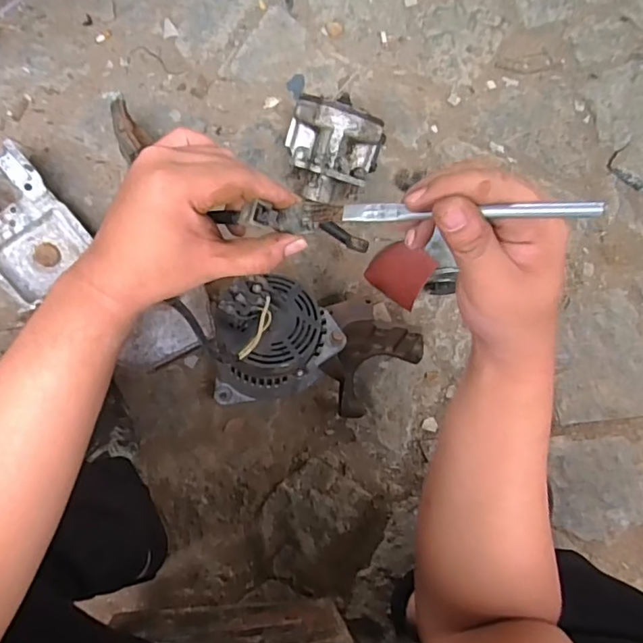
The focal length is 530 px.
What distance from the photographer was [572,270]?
0.851 metres

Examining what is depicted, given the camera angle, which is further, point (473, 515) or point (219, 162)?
point (473, 515)

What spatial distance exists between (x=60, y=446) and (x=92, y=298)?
93mm

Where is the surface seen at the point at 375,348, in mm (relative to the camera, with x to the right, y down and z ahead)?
(79, 39, 770)

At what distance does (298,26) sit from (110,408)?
658 millimetres

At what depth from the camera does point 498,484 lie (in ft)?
1.204

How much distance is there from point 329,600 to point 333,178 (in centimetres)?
57.7

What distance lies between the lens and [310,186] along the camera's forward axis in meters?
0.767

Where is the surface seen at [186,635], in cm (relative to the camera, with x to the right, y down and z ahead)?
(-15.7, 36.4, 60.8)

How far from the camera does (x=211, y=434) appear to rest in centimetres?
75.3

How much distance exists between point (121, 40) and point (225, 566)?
0.805 metres

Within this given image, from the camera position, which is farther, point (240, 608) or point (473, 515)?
point (240, 608)

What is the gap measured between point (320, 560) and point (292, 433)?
0.175m

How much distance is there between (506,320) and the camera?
311mm

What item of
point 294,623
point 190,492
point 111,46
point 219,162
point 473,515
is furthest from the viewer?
point 111,46

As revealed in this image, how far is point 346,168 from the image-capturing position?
760 mm

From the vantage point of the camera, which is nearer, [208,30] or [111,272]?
[111,272]

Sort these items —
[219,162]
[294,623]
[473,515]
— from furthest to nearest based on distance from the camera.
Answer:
[294,623]
[473,515]
[219,162]

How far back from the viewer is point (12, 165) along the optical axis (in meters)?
0.706

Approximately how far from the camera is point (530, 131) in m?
0.865

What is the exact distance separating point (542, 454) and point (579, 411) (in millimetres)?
483

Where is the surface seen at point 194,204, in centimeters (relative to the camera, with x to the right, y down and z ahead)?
(-7.6, -6.9, 31.3)

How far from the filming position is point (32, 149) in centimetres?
79.4
